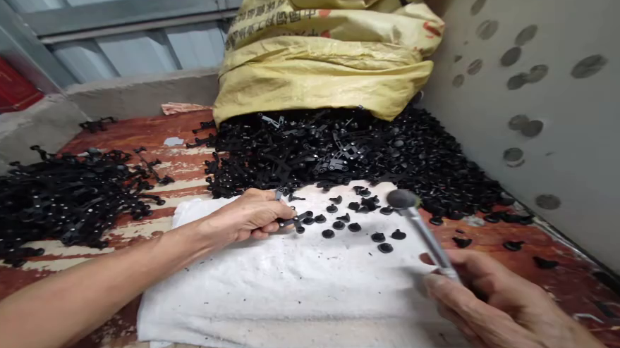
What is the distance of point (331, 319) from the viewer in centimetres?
20.6

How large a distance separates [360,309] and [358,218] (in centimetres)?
14.3

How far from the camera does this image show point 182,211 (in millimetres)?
313

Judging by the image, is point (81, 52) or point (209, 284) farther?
point (81, 52)

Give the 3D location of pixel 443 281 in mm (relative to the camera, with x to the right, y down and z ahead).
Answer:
(109, 119, 190)

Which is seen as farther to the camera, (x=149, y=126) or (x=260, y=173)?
(x=149, y=126)

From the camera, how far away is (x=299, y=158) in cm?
36.7

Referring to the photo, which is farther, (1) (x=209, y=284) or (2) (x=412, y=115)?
(2) (x=412, y=115)

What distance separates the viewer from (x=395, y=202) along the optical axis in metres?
0.211

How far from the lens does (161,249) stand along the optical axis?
0.159 metres

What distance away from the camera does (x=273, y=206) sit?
230 millimetres

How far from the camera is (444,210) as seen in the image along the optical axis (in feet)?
1.143

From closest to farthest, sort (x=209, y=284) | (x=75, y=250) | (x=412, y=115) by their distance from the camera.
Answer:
(x=209, y=284)
(x=75, y=250)
(x=412, y=115)

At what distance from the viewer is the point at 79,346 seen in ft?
0.533

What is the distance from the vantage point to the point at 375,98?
432mm

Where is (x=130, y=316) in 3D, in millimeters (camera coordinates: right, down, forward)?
(-208, 222, 193)

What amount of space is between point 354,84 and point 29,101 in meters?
0.847

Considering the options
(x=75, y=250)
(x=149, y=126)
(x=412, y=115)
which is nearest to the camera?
(x=75, y=250)

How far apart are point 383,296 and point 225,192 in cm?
28.3

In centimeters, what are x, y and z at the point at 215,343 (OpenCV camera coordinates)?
(-9.4, 22.9, 17.8)

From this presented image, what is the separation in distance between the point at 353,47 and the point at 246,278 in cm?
49.9

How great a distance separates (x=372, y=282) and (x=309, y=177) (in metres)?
0.209

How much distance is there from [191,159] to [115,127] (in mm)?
392
